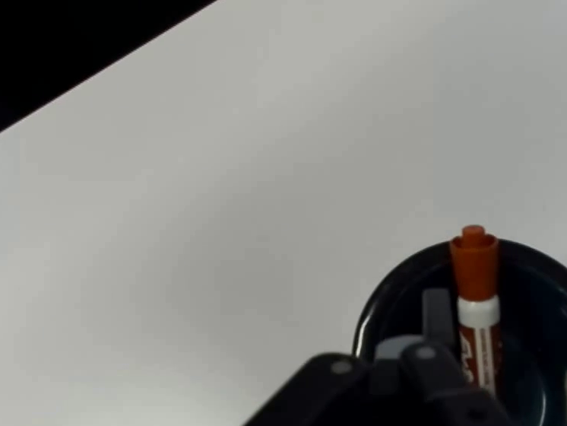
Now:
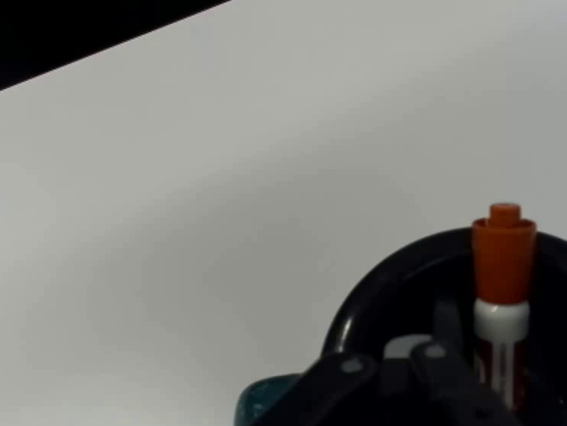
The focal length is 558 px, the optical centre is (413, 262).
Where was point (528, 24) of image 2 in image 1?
[471, 13]
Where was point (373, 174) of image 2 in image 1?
[355, 175]
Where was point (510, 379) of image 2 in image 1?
[489, 353]
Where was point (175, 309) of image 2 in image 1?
[209, 316]
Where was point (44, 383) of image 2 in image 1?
[114, 392]
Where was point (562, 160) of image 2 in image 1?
[513, 142]
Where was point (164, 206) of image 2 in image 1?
[178, 227]
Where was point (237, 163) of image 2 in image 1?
[234, 179]
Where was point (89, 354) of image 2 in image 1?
[145, 364]
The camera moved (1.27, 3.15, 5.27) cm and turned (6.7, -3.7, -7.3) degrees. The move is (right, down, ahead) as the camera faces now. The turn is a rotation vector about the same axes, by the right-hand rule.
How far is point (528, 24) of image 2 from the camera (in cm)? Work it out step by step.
Same point in image 1: (471, 13)
Lens distortion: small
Corrected for the turn = (471, 13) rotated by (-6.7, 3.7, 7.3) degrees = (531, 97)
Shift in y = 97 - 24 = 73 px
Pixels from centre = 97 - 262 = -165 px
Depth = (focal length × move down - pixels from centre × move ahead) / shift = (558 × 3.15 - (-165) × 5.27) / 73 = (1757.7 - (-869.55)) / 73 = 2627.25 / 73 = 36.0 cm
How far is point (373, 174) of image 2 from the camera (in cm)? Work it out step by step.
Same point in image 1: (355, 175)
Lens distortion: small
Corrected for the turn = (355, 175) rotated by (-6.7, 3.7, 7.3) degrees = (399, 237)
Shift in y = 237 - 174 = 63 px
Pixels from centre = 237 - 262 = -25 px
Depth = (focal length × move down - pixels from centre × move ahead) / shift = (558 × 3.15 - (-25) × 5.27) / 63 = (1757.7 - (-131.75)) / 63 = 1889.45 / 63 = 30.0 cm
